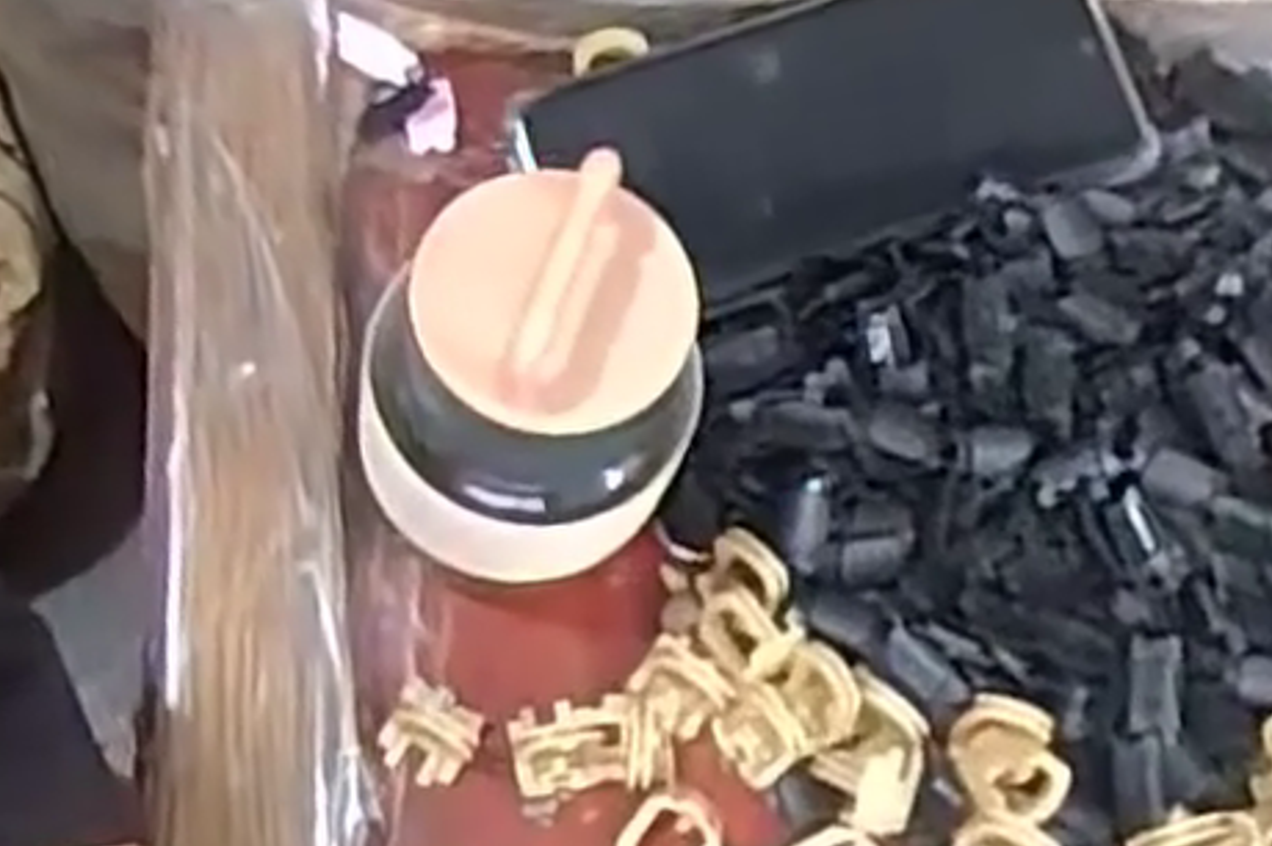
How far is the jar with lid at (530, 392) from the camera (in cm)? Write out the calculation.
Opposite edges: (530, 171), (530, 585)
True size ≈ 9.4 cm
Apparent size = 585 - 171 = 414 px
Focal length ≈ 1820 px
Distance from the camera = focal length · true size / apparent size = 1820 · 9.4 / 414 = 41.3 cm
